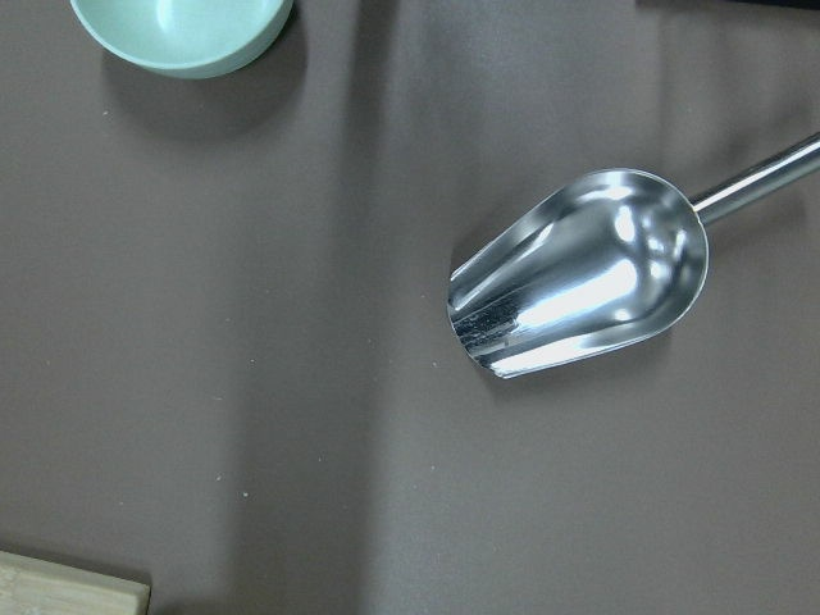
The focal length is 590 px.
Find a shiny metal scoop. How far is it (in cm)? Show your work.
Position in the image: (598, 269)
Opposite edges: (614, 169), (669, 325)
Apparent size = sqrt((669 - 614)**2 + (325 - 169)**2) = 165 px
Actual size ~ 9.2 cm
Depth = focal length * actual size / apparent size = 590 * 9.2 / 165 = 32.9 cm
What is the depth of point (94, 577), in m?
0.363
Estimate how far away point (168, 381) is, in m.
0.375
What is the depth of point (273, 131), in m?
0.381
